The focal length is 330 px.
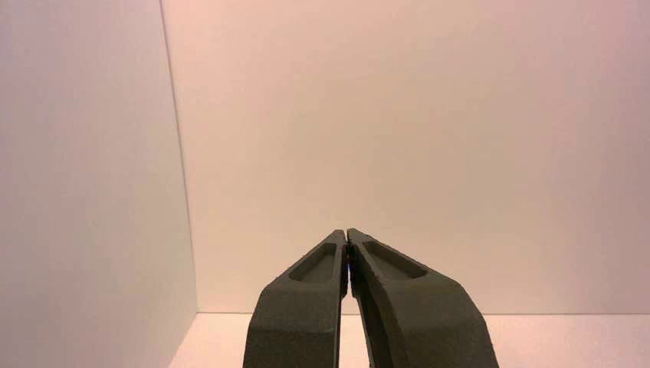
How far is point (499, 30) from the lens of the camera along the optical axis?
1.426ft

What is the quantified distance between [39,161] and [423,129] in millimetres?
436

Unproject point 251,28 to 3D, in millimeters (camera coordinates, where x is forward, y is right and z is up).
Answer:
(449, -99, 212)

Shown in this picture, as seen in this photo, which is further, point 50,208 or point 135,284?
point 135,284

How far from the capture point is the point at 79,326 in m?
0.334

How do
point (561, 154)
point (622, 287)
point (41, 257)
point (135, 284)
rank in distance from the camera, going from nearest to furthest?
point (41, 257) < point (135, 284) < point (561, 154) < point (622, 287)

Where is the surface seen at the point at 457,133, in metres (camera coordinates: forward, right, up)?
(0.473, 0.191, 0.073)

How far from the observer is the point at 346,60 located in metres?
0.453

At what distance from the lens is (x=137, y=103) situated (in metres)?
0.404

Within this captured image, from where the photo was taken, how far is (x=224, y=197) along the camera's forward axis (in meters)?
0.521

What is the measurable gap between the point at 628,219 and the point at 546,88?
0.829 ft

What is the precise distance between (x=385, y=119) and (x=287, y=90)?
14.5 cm

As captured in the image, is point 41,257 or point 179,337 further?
point 179,337

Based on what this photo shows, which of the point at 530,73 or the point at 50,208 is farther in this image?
the point at 530,73

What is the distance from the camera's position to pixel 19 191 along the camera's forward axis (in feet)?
0.885

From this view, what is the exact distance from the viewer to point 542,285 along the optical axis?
0.540 metres

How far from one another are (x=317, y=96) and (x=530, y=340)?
1.614 ft

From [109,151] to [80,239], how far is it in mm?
99

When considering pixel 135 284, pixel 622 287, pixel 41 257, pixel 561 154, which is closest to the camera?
pixel 41 257

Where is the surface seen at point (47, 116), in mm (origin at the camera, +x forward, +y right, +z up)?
(292, -246, 61)

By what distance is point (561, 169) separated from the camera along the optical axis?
483mm

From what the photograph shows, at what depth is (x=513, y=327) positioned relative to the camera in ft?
1.746

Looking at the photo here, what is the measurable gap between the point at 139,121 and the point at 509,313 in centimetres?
63.8
